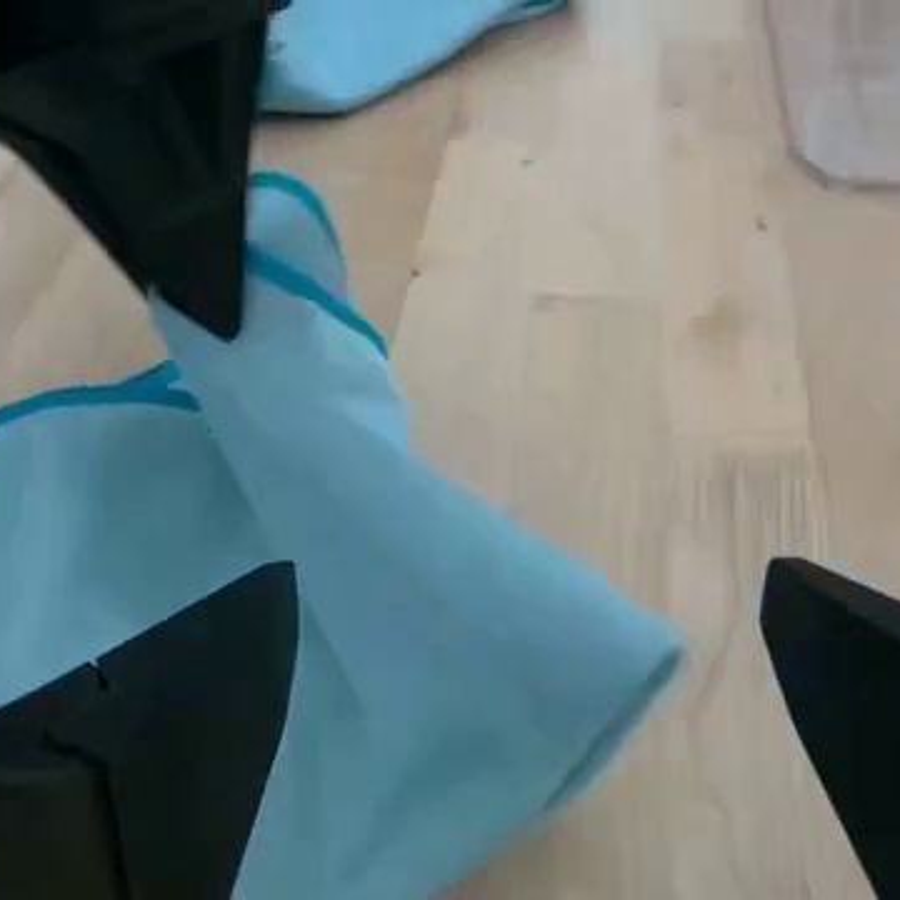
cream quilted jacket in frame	NO
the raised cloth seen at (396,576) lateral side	left
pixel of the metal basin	no metal basin in view
